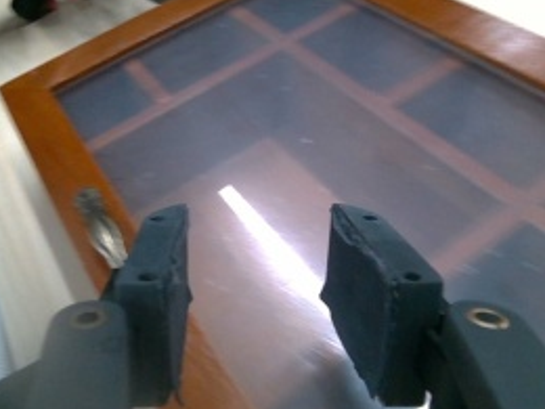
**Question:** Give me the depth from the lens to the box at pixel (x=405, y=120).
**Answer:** Approximately 21.1 cm.

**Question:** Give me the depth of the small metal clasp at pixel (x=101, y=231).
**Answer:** Approximately 16.4 cm.

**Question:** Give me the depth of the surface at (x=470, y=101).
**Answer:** Approximately 21.2 cm.

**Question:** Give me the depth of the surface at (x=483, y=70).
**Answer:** Approximately 22.0 cm.

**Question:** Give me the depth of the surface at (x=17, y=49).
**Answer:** Approximately 35.6 cm.

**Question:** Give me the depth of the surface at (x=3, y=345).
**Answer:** Approximately 27.4 cm.

